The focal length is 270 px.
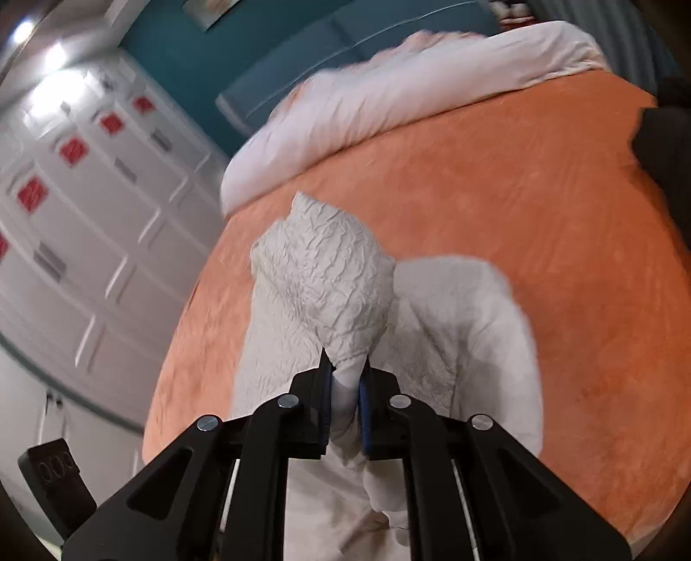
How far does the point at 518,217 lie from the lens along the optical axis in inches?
12.87

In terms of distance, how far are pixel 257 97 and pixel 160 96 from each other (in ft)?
3.092

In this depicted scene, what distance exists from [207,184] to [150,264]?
0.841 meters

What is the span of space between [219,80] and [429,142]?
1747 mm

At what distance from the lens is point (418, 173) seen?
0.526 m

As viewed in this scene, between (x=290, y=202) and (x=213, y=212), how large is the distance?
128.4cm

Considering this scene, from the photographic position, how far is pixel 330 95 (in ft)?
2.529

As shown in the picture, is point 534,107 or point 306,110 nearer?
point 534,107

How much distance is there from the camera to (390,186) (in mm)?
554

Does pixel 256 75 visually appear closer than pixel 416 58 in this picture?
No

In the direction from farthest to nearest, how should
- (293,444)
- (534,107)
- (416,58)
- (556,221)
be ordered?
(416,58)
(534,107)
(556,221)
(293,444)

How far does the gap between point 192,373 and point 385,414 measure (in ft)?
2.214

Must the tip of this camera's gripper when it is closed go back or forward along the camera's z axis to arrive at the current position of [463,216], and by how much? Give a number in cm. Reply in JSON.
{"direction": "forward", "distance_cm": 26.1}

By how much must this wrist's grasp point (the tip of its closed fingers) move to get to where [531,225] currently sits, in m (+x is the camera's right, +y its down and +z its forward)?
(0.263, -0.115, 0.177)

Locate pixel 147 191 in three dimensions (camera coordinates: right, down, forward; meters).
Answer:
(-1.265, -0.565, 1.275)

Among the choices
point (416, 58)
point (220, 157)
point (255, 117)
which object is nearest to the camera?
point (416, 58)

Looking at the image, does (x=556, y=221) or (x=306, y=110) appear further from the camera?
(x=306, y=110)

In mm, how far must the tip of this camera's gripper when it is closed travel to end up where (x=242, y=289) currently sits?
596

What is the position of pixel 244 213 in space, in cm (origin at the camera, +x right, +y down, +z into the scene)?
(-43.9, -28.8, 106.8)

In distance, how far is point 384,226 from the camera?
0.485 m

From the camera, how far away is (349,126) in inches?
30.18

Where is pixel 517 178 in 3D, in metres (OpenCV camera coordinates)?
(0.296, -0.177, 0.365)

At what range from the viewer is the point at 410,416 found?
0.236 ft

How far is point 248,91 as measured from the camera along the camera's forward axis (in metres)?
1.395

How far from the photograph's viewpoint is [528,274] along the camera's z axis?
0.905 feet

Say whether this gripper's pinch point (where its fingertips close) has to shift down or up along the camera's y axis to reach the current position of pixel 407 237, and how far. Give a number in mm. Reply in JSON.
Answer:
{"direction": "up", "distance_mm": 108}

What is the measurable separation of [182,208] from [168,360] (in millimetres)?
1227
